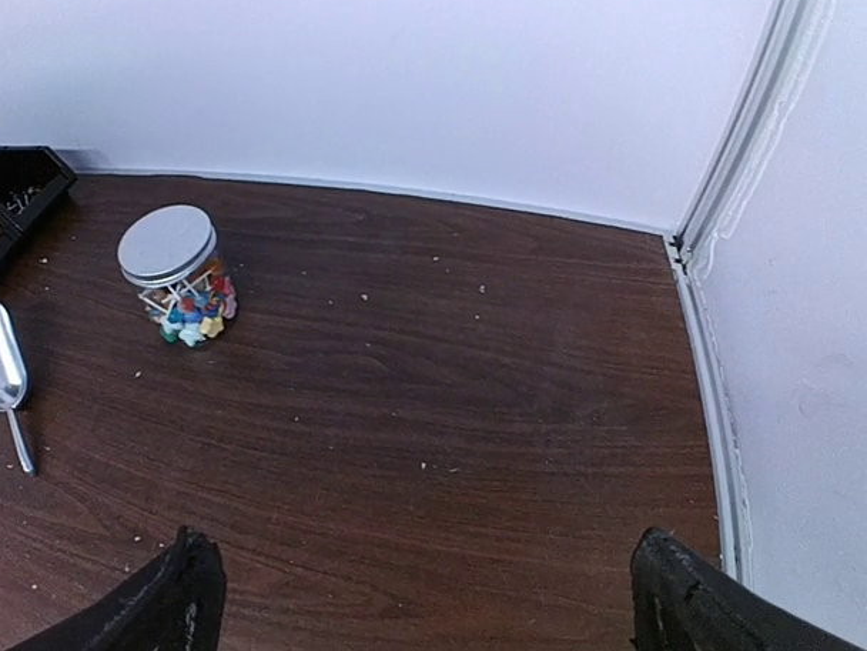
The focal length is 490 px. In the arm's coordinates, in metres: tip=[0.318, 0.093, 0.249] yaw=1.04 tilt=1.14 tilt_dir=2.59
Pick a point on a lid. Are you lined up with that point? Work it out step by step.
Lid: pixel (168, 244)
Where the gripper would land if lowered straight down: (411, 630)
Gap right in the picture: about -0.198 m
Gap up in the picture: about 0.250 m
Picture right, in the arm's axes = (cos(yaw), sin(yaw)) = (cos(1.04), sin(1.04)) = (0.506, 0.862)
Picture up, in the arm's axes = (-sin(yaw), cos(yaw)) = (-0.862, 0.506)
Move = gap right * picture right + gap up * picture up = -0.198 * (0.506, 0.862) + 0.250 * (-0.862, 0.506) = (-0.316, -0.044) m
Goal = tip + move = (0.318, 0.093) + (-0.316, -0.044) = (0.002, 0.049) m
Distance to move = sqrt((-0.316)^2 + (-0.044)^2) = 0.319 m
Lined up (within 0.02 m)? 0.319 >= 0.02, so no
